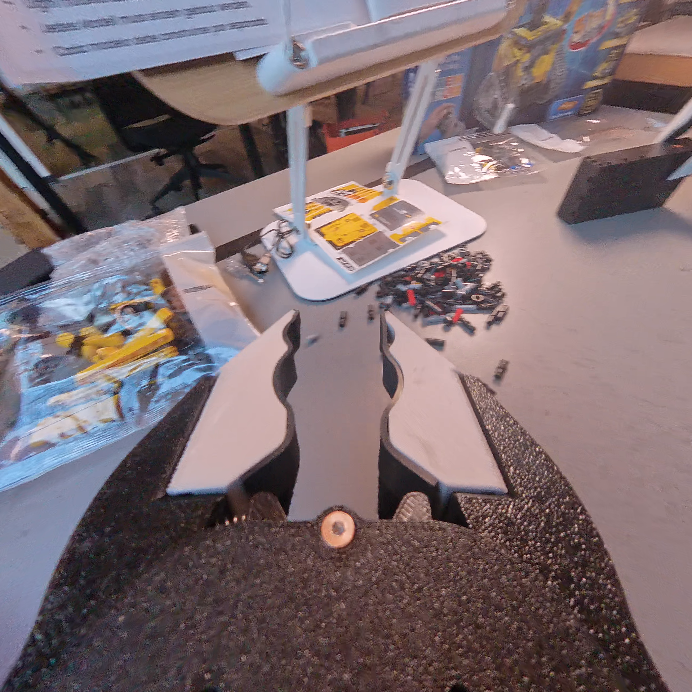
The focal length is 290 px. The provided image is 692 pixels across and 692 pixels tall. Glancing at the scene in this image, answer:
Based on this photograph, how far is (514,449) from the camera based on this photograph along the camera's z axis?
0.071m

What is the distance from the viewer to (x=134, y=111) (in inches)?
66.78

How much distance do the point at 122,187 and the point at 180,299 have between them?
3.035 metres

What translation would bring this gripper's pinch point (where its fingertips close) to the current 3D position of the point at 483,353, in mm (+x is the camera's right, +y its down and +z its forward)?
(104, 20, 67)

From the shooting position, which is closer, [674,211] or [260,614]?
[260,614]

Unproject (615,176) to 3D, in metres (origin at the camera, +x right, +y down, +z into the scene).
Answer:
(0.253, -0.159, 0.272)

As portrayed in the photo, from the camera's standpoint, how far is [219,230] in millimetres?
381

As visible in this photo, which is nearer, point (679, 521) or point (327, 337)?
point (679, 521)

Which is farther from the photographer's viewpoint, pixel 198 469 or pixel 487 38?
pixel 487 38

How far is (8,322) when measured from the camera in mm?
229

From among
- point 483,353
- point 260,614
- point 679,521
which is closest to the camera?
point 260,614

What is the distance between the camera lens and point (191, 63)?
0.144m

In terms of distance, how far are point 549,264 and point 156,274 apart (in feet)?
1.181

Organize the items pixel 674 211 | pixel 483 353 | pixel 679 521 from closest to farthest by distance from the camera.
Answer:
pixel 679 521, pixel 483 353, pixel 674 211

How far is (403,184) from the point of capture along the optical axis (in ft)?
1.294

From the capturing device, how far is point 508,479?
6.5 centimetres

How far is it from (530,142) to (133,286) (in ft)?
1.810

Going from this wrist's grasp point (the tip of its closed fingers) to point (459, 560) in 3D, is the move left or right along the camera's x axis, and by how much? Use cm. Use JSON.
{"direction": "right", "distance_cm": 1.9}

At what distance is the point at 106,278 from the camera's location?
0.833 feet

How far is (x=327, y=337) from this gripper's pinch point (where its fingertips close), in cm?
9.7

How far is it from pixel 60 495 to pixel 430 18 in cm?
38.3

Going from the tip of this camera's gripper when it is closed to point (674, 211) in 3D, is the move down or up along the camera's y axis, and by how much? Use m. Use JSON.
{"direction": "up", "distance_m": 0.124}

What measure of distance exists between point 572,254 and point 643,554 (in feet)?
0.802

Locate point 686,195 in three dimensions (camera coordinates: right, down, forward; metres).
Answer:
(0.369, -0.163, 0.314)

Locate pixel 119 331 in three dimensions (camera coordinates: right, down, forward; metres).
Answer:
(-0.180, -0.012, 0.230)

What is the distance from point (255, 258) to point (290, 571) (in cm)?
31.1

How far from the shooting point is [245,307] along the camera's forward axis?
0.281 m
